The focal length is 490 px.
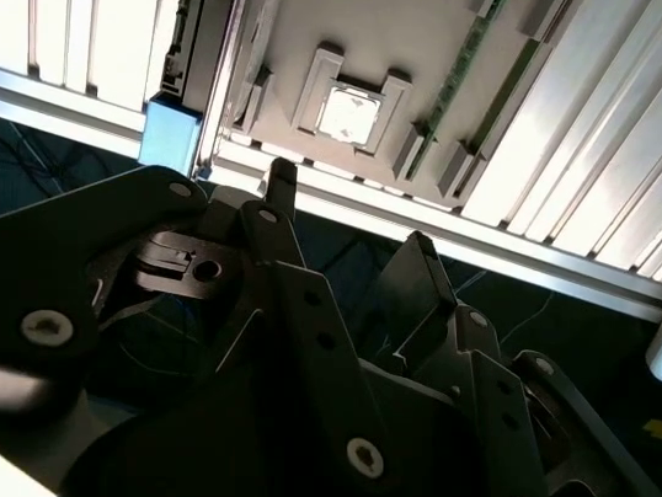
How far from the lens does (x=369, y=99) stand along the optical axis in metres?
0.316

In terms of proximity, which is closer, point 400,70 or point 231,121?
point 231,121

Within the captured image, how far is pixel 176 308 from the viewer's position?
149.2cm

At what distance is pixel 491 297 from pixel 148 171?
1.488 meters

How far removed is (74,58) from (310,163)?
0.176 metres

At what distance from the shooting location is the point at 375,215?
0.383 metres

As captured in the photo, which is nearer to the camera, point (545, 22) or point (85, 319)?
point (85, 319)

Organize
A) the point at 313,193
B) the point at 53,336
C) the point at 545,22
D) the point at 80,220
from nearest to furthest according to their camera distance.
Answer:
1. the point at 53,336
2. the point at 80,220
3. the point at 545,22
4. the point at 313,193

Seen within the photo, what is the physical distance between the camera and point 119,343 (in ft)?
5.139

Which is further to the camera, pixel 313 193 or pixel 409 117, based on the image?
pixel 313 193

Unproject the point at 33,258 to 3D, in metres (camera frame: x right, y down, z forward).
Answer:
(-0.045, 0.002, 0.071)

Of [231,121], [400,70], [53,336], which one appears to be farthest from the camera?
[400,70]

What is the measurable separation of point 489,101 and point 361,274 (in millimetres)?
1107

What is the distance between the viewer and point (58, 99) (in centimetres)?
33.6

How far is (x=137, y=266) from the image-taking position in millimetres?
104

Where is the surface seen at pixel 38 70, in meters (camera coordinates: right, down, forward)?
(-0.204, -0.124, 0.331)

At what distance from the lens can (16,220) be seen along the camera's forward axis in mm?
77

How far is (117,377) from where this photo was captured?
164.1 centimetres

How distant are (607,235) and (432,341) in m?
0.330

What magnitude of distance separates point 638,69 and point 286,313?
1.117ft

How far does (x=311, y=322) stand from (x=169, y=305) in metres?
1.496

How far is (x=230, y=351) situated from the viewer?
87 mm

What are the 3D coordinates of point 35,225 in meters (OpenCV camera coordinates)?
(-0.049, -0.004, 0.078)
